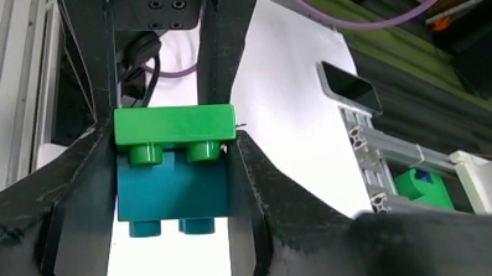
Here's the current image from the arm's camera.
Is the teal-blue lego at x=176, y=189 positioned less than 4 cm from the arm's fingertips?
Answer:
yes
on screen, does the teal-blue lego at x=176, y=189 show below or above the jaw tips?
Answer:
below
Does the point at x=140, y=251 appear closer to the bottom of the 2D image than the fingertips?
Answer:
yes
